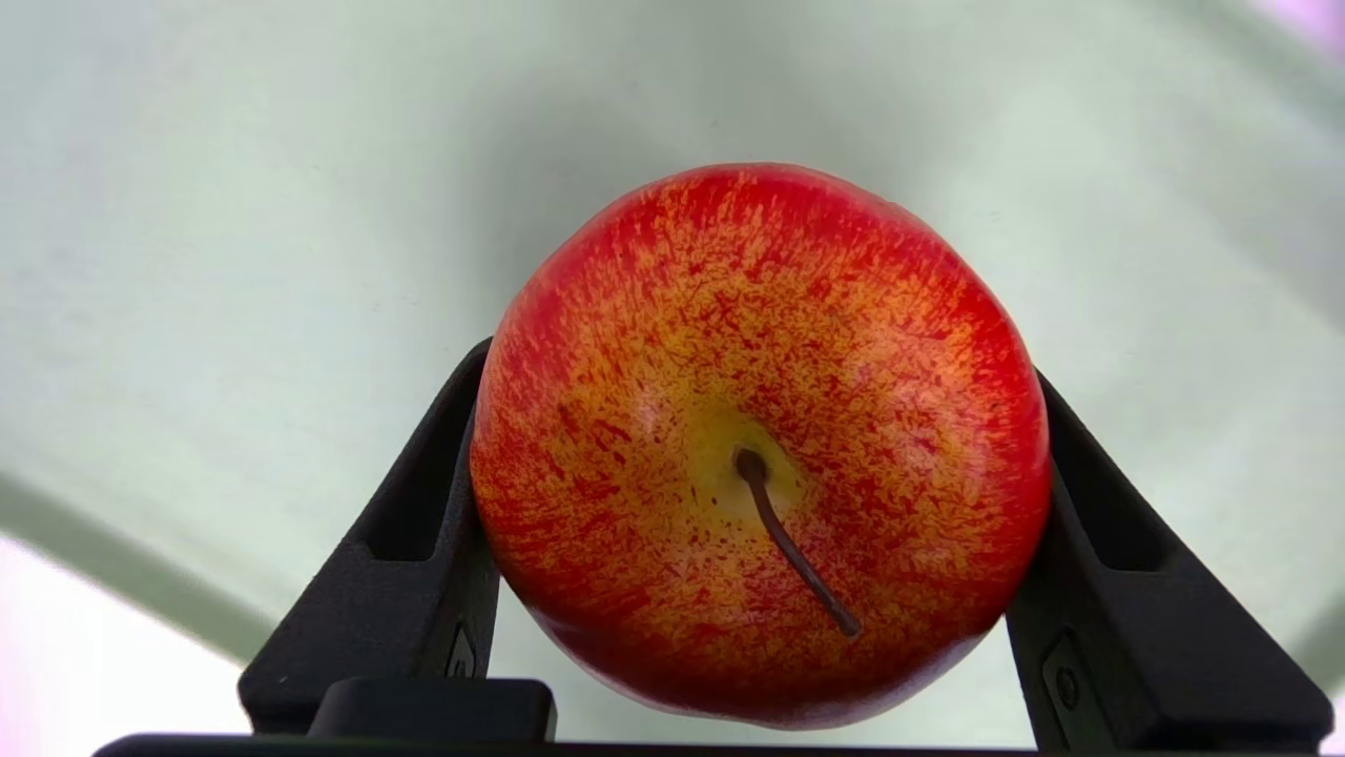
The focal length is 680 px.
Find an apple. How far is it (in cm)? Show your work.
Position in the image: (763, 476)
Edge pixels: (569, 240), (950, 665)
Size in the image = √((950 - 569)² + (665 - 240)²) = 571 px
True size ≈ 6.6 cm
Distance from the camera = focal length × true size / size in the image = 680 × 6.6 / 571 = 7.9 cm
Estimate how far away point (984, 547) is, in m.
0.075
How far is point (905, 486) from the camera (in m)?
0.074
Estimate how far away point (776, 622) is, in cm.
7.7
